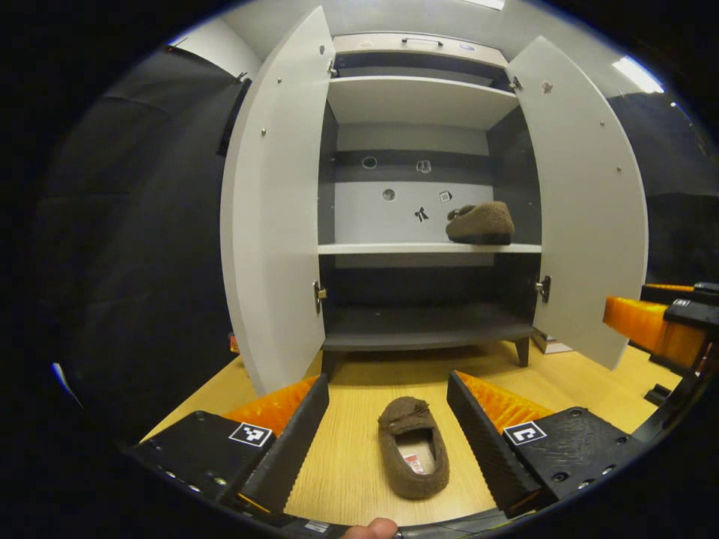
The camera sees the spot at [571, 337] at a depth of 0.296 m.
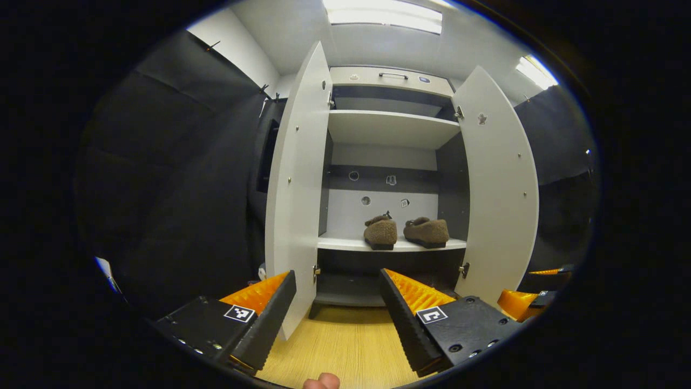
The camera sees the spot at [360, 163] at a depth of 0.761 m.
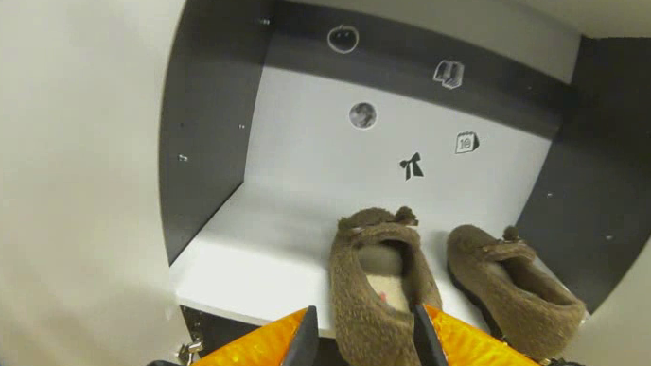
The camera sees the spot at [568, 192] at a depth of 0.357 m.
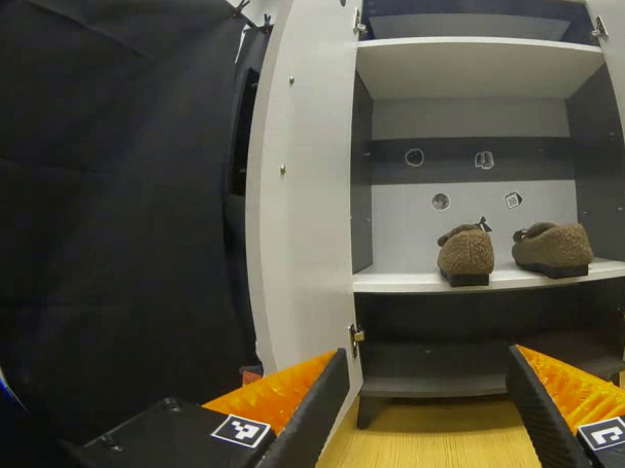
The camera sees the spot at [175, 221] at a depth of 0.947 m.
